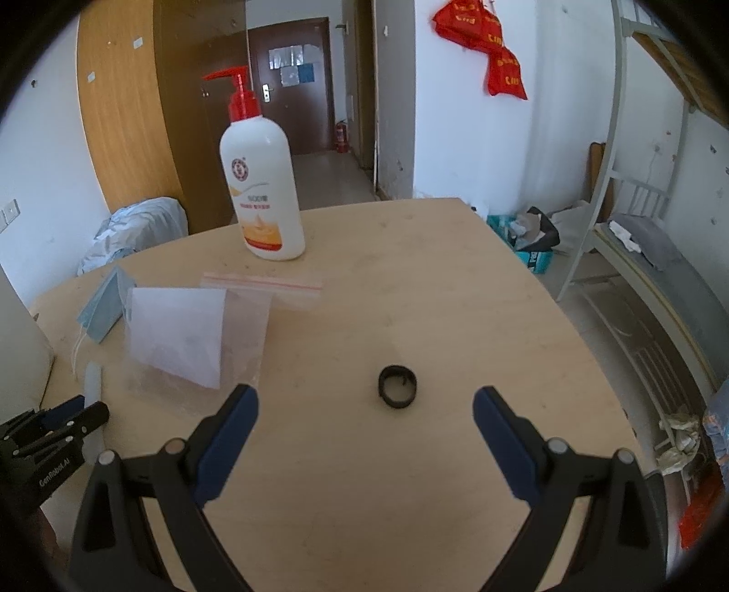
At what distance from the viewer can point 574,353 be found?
182mm

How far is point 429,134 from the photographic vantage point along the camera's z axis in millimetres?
1162

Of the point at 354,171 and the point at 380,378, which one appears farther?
the point at 354,171

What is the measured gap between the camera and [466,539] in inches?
4.08

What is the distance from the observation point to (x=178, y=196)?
47.68 inches

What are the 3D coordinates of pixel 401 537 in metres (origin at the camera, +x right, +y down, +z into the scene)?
(0.019, 0.118, 0.109)

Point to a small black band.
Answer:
(397, 386)

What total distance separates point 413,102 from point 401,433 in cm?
143.5

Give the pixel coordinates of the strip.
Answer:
(93, 383)

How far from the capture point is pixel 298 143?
320.0 centimetres

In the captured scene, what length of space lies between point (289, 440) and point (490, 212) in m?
1.764

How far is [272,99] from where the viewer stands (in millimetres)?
2687

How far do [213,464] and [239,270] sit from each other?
23.8 centimetres

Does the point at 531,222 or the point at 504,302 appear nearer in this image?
the point at 504,302

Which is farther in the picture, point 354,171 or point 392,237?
point 354,171

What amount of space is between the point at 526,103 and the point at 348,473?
1.774 meters

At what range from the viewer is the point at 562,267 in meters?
1.411

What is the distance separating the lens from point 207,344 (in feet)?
0.510

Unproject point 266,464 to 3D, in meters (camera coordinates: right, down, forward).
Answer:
(-0.058, 0.091, 0.139)
